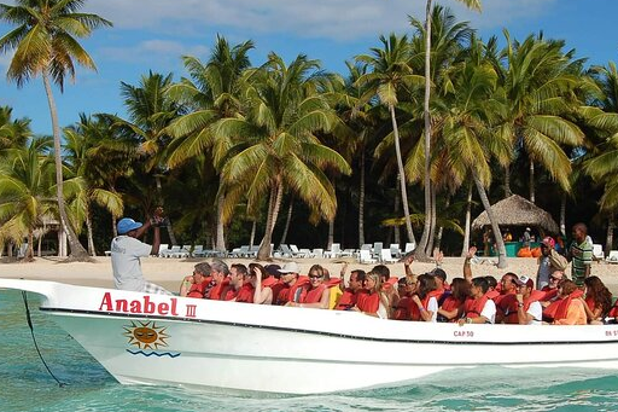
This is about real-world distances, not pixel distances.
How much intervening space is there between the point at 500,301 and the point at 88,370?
572cm

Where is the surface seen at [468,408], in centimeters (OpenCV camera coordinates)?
(178, 226, 903)

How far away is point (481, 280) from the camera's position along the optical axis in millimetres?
10317

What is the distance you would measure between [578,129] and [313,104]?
33.2ft

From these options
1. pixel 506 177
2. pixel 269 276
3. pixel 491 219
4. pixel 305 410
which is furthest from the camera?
pixel 506 177

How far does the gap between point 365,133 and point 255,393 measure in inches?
1032

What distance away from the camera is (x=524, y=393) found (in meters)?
9.68

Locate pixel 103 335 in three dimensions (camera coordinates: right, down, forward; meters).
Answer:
(-2.18, 1.37, 8.59)

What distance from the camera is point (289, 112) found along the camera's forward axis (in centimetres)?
2950

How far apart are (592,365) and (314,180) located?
18.6m

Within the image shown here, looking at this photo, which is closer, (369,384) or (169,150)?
(369,384)

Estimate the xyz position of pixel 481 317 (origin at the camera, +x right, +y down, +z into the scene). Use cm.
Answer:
(208, 134, 982)

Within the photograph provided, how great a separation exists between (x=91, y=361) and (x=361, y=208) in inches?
926

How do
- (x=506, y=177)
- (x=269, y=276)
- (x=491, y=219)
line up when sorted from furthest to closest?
(x=506, y=177) > (x=491, y=219) > (x=269, y=276)

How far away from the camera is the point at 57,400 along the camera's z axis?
9.48 metres

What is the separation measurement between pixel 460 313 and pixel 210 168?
2552 cm

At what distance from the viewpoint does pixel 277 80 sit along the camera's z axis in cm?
3015

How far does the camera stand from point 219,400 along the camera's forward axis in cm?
895

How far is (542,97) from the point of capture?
31.1 m

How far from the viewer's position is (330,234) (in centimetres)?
3536

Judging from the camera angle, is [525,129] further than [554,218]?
No

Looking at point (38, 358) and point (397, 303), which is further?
point (38, 358)

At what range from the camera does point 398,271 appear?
26952 mm
